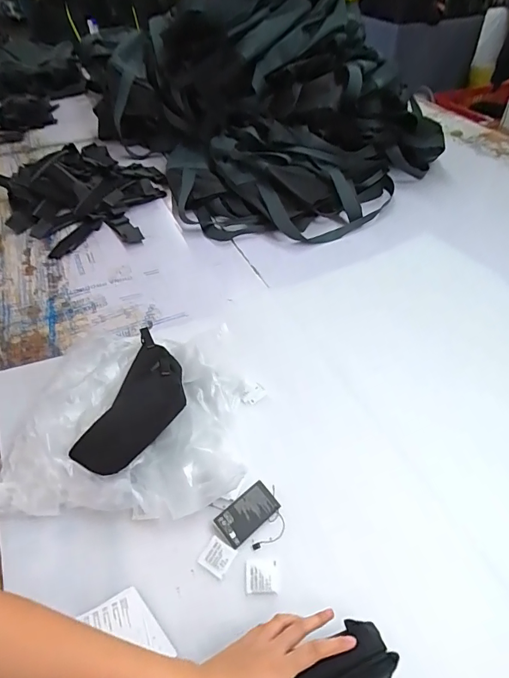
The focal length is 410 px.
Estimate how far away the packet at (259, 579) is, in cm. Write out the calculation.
Opposite edges: (261, 559), (261, 594)
Real size ≈ 4.6 cm
Size in the image = 594 − 559 = 35 px
Depth = focal length × real size ÷ size in the image = 410 × 4.6 ÷ 35 = 53.9 cm
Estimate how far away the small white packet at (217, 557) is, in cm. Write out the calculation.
Opposite edges: (226, 543), (207, 571)
Real size ≈ 4.5 cm
Size in the image = √((226 − 207)² + (571 − 543)²) = 34 px
Depth = focal length × real size ÷ size in the image = 410 × 4.5 ÷ 34 = 54.3 cm
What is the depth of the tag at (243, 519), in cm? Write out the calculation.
Opposite edges: (223, 537), (272, 493)
Real size ≈ 9.2 cm
Size in the image = √((272 − 223)² + (537 − 493)²) = 66 px
Depth = focal length × real size ÷ size in the image = 410 × 9.2 ÷ 66 = 57.2 cm
